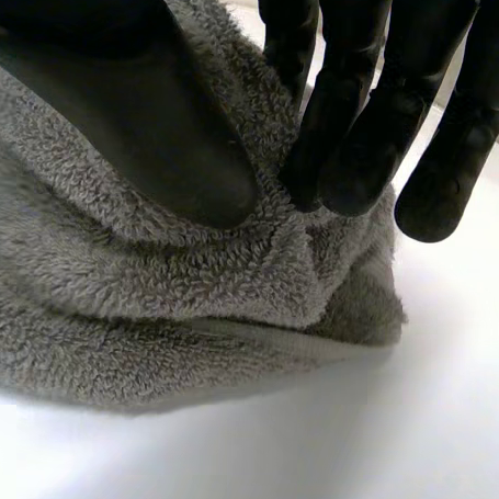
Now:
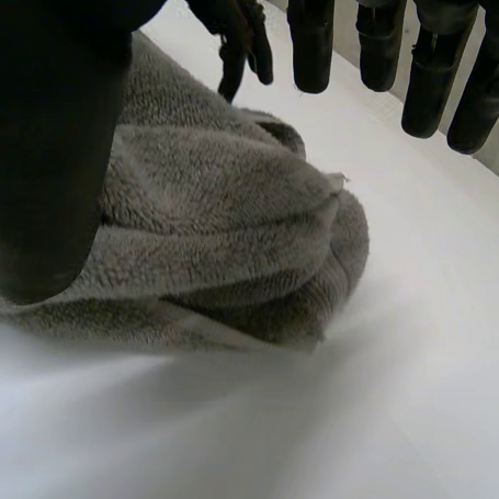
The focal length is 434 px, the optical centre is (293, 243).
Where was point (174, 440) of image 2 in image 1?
out of view
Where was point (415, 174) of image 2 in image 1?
[480, 205]
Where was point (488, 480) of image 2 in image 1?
out of view
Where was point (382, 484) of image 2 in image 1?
out of view
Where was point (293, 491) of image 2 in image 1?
out of view
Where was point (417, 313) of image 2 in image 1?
out of view
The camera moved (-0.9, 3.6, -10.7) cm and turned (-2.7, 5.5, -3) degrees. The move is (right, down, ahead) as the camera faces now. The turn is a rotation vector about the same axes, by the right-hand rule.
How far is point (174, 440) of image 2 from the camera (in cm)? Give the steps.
Match in image 1: out of view, so can't triangulate
Depth by eye ≈ 17.0 cm
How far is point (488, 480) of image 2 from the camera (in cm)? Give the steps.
Match in image 1: out of view, so can't triangulate
Depth by eye ≈ 22.1 cm
